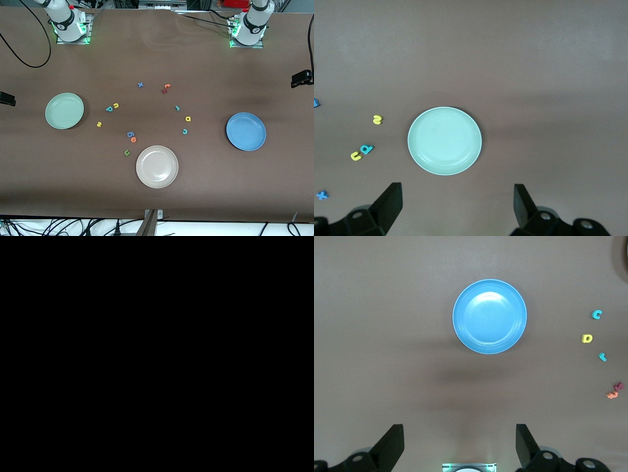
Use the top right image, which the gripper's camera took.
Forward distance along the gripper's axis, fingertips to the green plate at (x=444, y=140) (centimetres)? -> About 36.6 centimetres, forward only.
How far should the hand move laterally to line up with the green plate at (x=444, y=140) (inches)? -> About 2.5 inches left.
